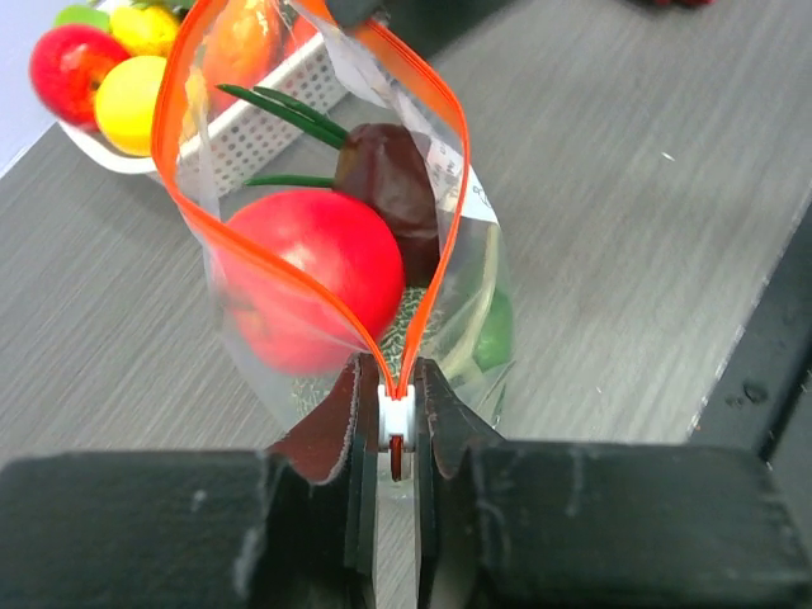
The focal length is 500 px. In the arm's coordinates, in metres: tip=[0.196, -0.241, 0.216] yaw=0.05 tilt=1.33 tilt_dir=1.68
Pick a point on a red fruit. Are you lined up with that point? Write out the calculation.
Red fruit: at (74, 56)
Going straight down, the gripper lands at: (472, 463)
Offset right in the image ≈ -0.263 m
Offset up in the image ≈ 0.283 m
Image right, in the arm's axes = (cos(yaw), sin(yaw)) = (cos(0.05), sin(0.05)) = (0.999, 0.050)
Image up, in the arm's axes = (-sin(yaw), cos(yaw)) = (-0.050, 0.999)
Move = offset right * image right + offset up * image up = -0.263 * (0.999, 0.050) + 0.283 * (-0.050, 0.999) = (-0.277, 0.270) m
Goal = tip + move = (0.196, -0.241) + (-0.277, 0.270) = (-0.081, 0.029) m
Length of the move = sqrt((-0.277)^2 + 0.270^2) = 0.387 m
Lined up (within 0.02 m)? 0.387 >= 0.02, so no
